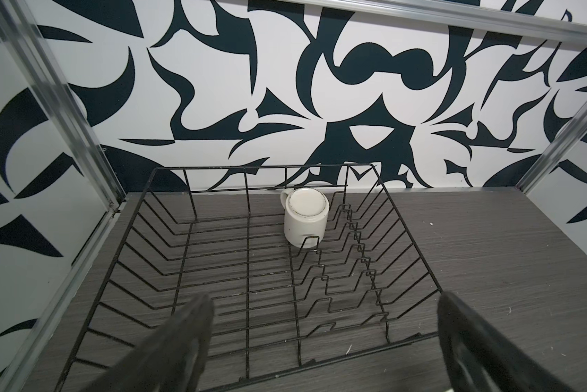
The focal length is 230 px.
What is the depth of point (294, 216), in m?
0.414
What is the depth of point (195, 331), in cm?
8.3
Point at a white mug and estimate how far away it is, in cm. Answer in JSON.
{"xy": [306, 216], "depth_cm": 41.4}
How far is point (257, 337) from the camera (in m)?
0.358
